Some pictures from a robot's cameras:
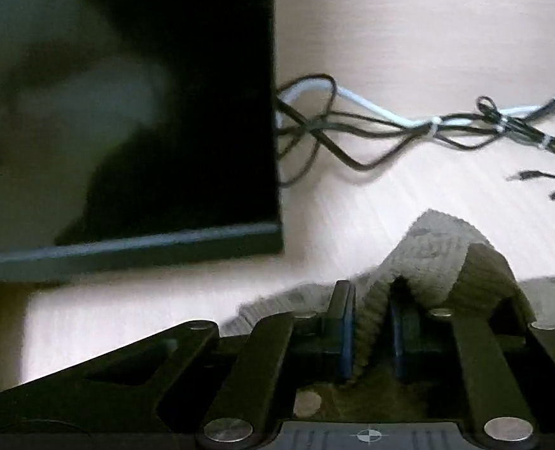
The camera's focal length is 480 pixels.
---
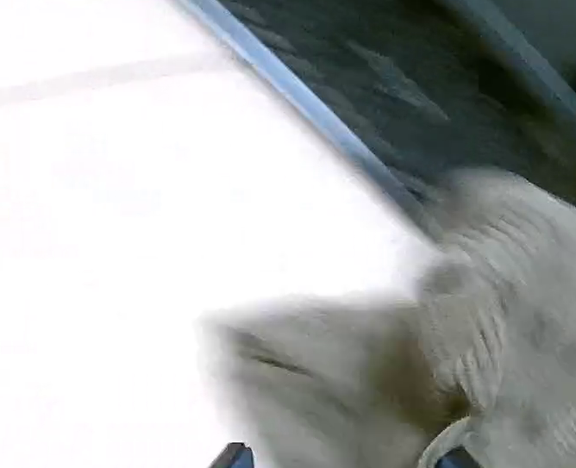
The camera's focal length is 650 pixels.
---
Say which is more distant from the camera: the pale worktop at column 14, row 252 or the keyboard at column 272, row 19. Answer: keyboard
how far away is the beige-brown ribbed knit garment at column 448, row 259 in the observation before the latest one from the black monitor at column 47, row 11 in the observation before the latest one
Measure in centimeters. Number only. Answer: 15.5
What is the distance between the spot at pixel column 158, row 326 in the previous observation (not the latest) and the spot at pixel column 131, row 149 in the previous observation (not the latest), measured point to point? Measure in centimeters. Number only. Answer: 14.6
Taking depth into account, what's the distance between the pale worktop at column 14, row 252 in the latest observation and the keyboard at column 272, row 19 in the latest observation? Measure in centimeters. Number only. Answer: 21.7
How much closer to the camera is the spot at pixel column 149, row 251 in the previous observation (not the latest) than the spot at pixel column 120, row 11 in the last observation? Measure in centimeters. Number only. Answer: 10.4
